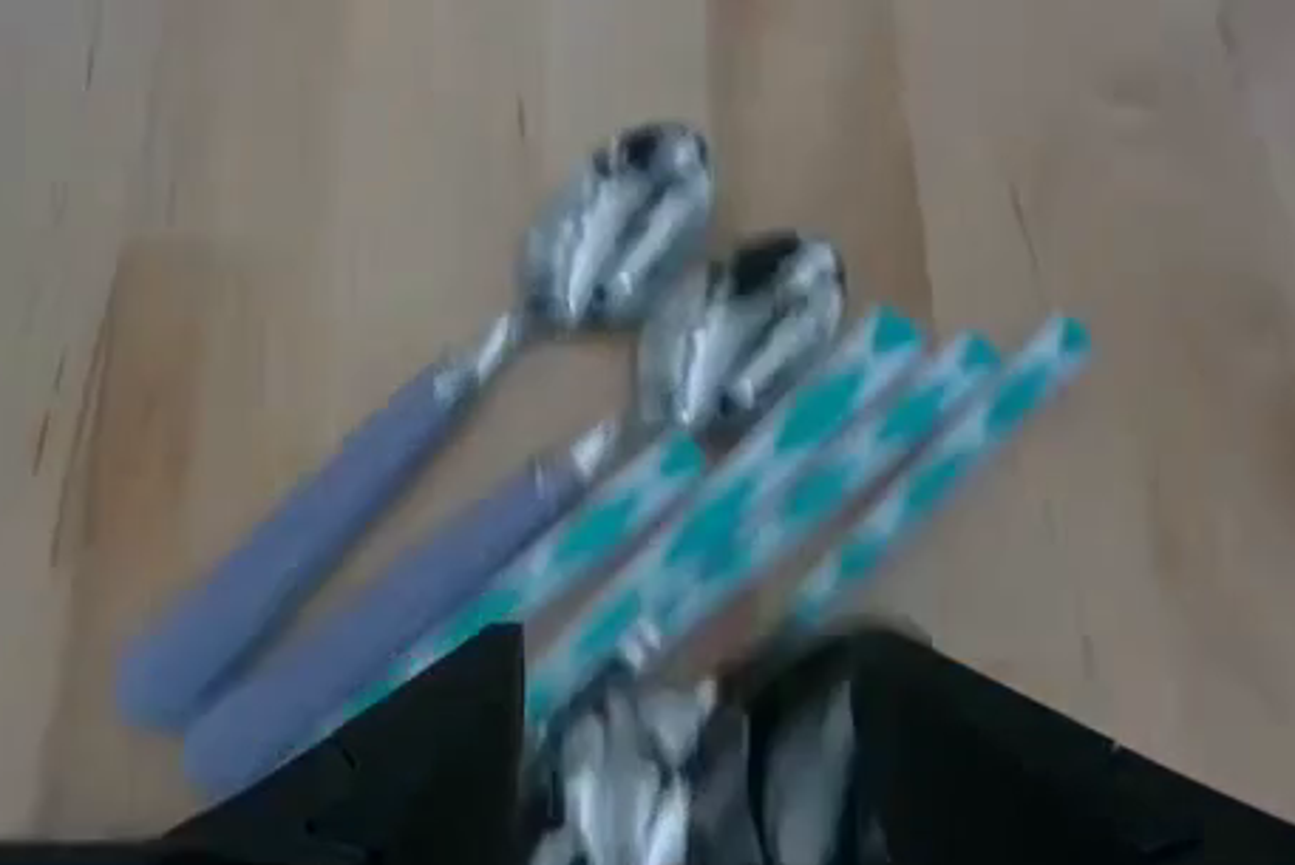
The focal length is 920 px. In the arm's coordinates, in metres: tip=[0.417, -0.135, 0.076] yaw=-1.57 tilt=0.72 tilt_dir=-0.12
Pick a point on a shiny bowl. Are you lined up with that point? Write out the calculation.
Shiny bowl: pixel (602, 823)
Where the gripper would land if lowered vertically: (643, 746)
Gap right in the image ≈ -0.007 m
Gap up in the image ≈ -0.014 m
Image right, in the arm's axes = (cos(yaw), sin(yaw)) = (cos(-1.57), sin(-1.57)) = (0.001, -1.000)
Image up, in the arm's axes = (-sin(yaw), cos(yaw)) = (1.000, 0.001)
Move = gap right * image right + gap up * image up = -0.007 * (0.001, -1.000) + (-0.014) * (1.000, 0.001) = (-0.014, 0.007) m
New position = tip + move = (0.417, -0.135) + (-0.014, 0.007) = (0.403, -0.128) m
Distance to move = sqrt((-0.014)^2 + 0.007^2) = 0.016 m
Lined up (within 0.02 m)? 0.016 < 0.02, so yes
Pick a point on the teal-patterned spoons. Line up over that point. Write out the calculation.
Teal-patterned spoons: pixel (843, 469)
Where the gripper would land if lowered vertically: (643, 746)
Gap right in the image ≈ 0.043 m
Gap up in the image ≈ 0.056 m
Image right, in the arm's axes = (cos(yaw), sin(yaw)) = (cos(-1.57), sin(-1.57)) = (0.001, -1.000)
Image up, in the arm's axes = (-sin(yaw), cos(yaw)) = (1.000, 0.001)
Move = gap right * image right + gap up * image up = 0.043 * (0.001, -1.000) + 0.056 * (1.000, 0.001) = (0.056, -0.043) m
New position = tip + move = (0.417, -0.135) + (0.056, -0.043) = (0.473, -0.178) m
Distance to move = sqrt(0.056^2 + (-0.043)^2) = 0.071 m
Lined up before the move (within 0.02 m)? 0.071 >= 0.02, so no
